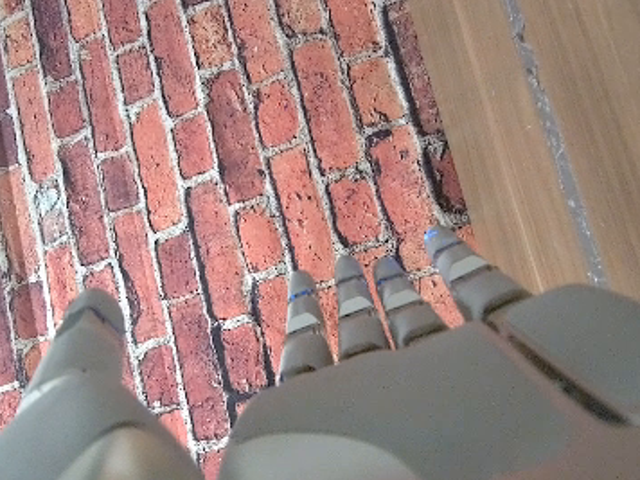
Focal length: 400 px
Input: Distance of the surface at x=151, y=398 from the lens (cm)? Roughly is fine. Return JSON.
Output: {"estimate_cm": 55}
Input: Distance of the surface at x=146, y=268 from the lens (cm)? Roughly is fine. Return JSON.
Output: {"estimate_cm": 58}
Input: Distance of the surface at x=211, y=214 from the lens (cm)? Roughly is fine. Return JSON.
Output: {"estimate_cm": 57}
